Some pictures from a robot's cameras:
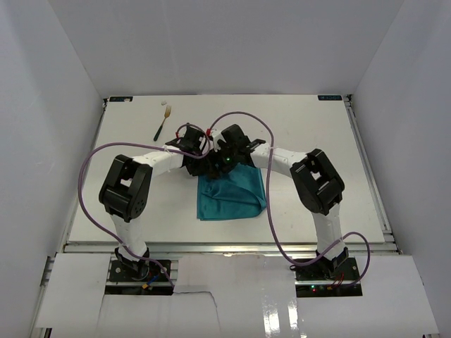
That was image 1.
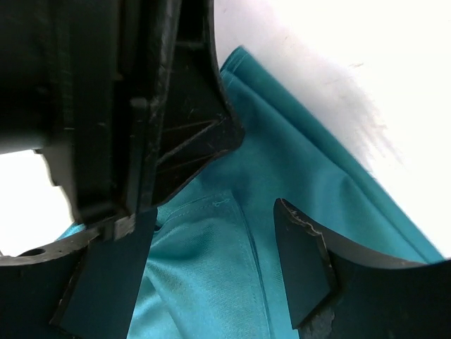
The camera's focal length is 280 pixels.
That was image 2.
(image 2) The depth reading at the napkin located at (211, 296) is 19.6cm.
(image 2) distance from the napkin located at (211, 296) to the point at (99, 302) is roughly 12.6cm
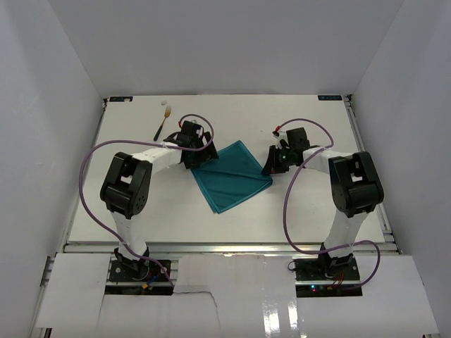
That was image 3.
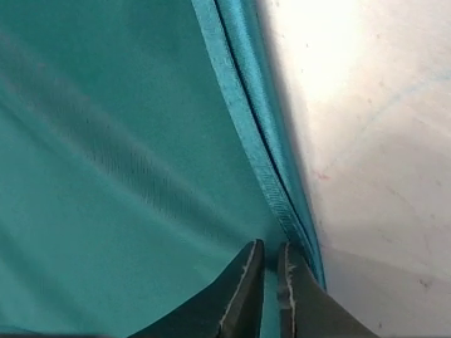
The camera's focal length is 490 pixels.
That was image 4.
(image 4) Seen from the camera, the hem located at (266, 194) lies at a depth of 14.6cm.
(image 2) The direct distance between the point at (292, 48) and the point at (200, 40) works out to 8.7cm.
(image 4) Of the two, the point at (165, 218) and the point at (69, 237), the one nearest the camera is the point at (165, 218).
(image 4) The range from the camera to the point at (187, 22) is 15.0cm.
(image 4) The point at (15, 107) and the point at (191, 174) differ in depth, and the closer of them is the point at (191, 174).
